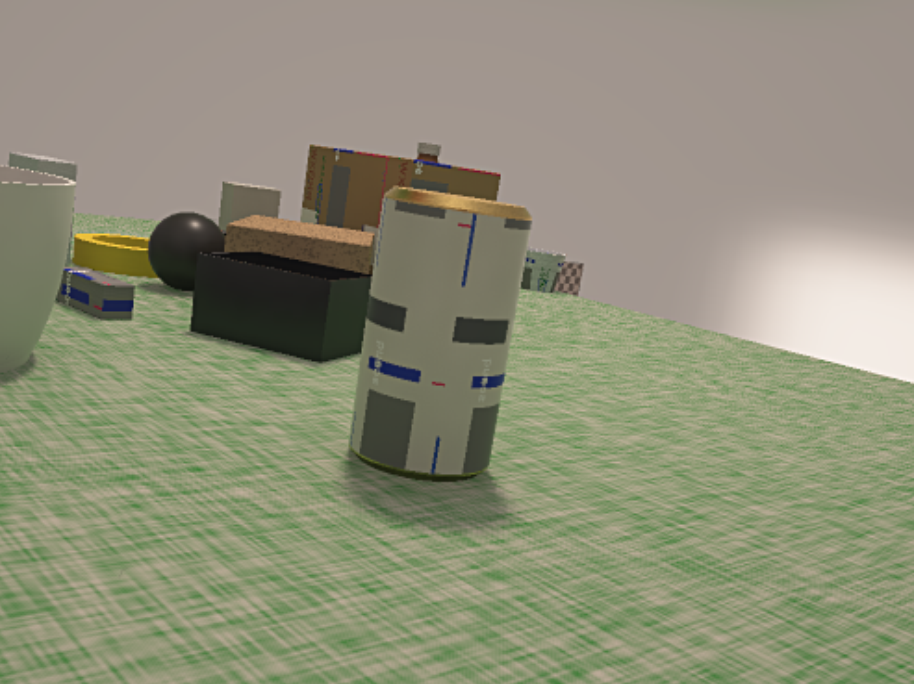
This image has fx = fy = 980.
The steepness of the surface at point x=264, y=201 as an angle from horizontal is 90°.
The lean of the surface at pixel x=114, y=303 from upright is 0°.
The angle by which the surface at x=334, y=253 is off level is 90°.
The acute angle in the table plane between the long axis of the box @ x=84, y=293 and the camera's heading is 49°.
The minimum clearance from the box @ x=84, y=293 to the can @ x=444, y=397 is 274 mm.
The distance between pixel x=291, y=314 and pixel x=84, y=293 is 154 mm.
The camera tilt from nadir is 81°.
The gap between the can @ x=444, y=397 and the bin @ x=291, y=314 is 163 mm.
